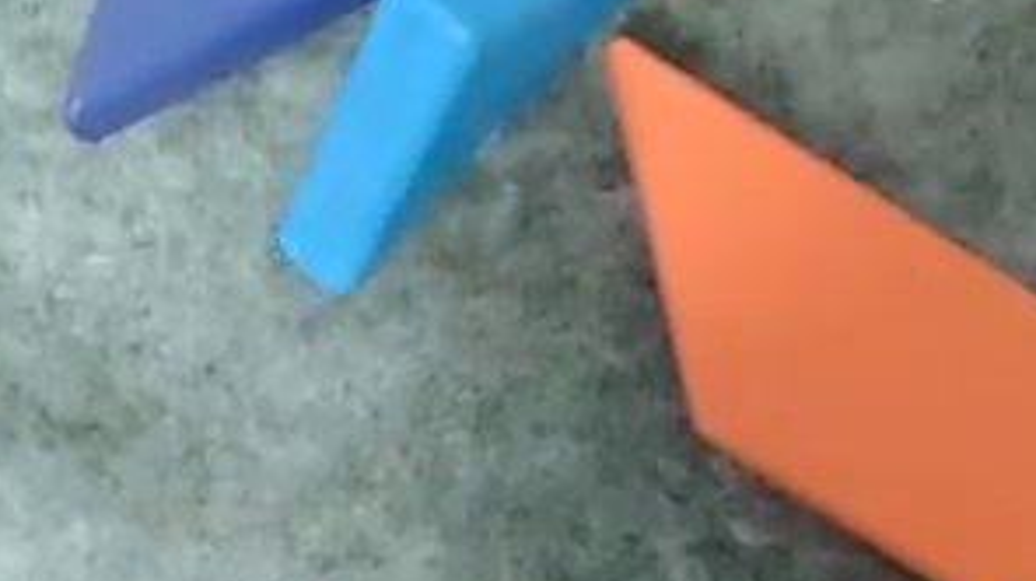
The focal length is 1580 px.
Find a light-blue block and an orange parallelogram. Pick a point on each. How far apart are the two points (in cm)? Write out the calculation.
Light-blue block: pixel (481, 22), depth ≈ 12.0 cm
Orange parallelogram: pixel (862, 358), depth ≈ 13.5 cm
Difference across the image ≈ 3.9 cm
Depth difference = 13.5 − 12.0 = 1.5 cm
Straight-line distance = √(difference across the image² + depth difference²) = √(3.9² + 1.5²) = 4.2 cm
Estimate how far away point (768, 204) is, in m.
0.14
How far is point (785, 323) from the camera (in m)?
0.14
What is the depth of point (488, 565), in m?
0.15
